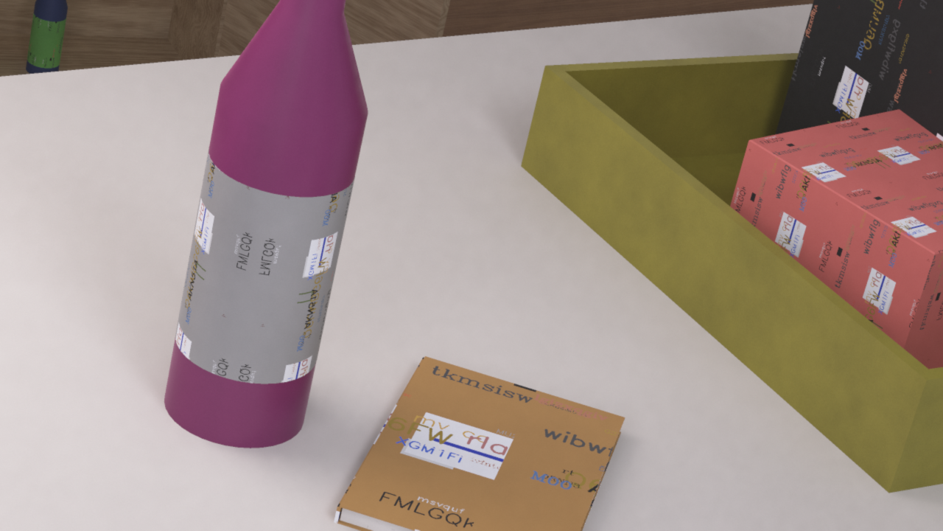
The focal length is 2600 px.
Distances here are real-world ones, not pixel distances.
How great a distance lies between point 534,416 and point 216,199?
9.28 inches

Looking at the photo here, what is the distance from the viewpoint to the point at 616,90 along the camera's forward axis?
5.732 ft

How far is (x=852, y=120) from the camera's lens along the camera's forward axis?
1.672m

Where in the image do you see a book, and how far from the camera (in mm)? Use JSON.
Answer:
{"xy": [480, 458], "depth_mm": 1386}

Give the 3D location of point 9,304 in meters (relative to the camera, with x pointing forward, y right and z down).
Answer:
(1.447, -0.257, 0.022)

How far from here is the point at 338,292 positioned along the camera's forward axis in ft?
5.051

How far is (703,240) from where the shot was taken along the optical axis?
1589mm

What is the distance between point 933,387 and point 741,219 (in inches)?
7.30

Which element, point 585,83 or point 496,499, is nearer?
point 496,499

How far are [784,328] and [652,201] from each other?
144 mm

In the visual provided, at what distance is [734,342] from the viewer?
5.156 feet

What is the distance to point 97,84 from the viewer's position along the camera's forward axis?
1725mm

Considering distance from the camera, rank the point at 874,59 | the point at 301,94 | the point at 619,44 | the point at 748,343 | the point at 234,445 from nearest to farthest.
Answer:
the point at 301,94 → the point at 234,445 → the point at 748,343 → the point at 874,59 → the point at 619,44

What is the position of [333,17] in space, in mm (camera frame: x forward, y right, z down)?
(1282, -68, -122)

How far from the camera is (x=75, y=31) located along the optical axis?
383.8cm

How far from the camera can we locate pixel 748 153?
5.288 ft

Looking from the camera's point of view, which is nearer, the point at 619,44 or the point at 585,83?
the point at 585,83

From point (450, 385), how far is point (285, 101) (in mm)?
237
